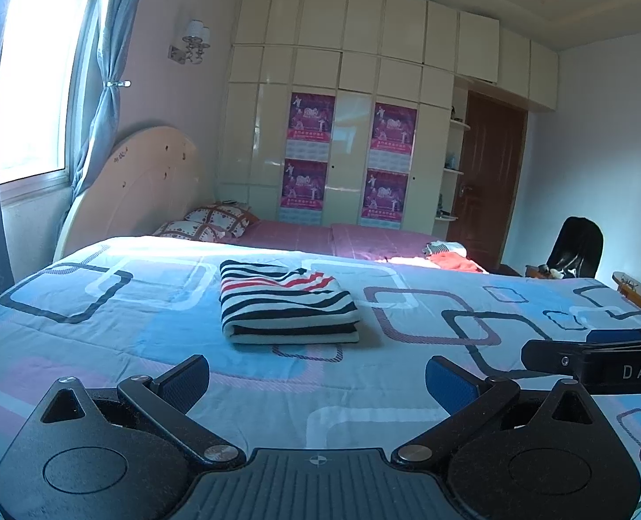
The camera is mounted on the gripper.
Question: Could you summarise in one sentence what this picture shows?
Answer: The picture shows a gripper's view of a bedroom, with a folded striped cloth item lying on a patterned bed in front of tall cream cabinets.

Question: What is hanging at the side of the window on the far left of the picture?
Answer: It is a blue curtain that has been tied back.

Question: distance camera the blue patterned bedspread near column 141, row 327
Give it in m. Digits only.
Answer: 0.57

Question: is the camera less than 0.9 metres away from the surface at column 404, row 248
Return a boolean.
Answer: False

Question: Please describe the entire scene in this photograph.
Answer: The photograph shows a bedroom in which a bed with a blue patterned cover fills the foreground, with a folded striped item resting on it and a dark gripper visible along the bottom edge. Behind it are a pink-covered sleeping surface and a wall of glossy cream cabinets bearing purple and pink posters. A bright window is on the left, while a brown door and a black chair-like object are on the right.

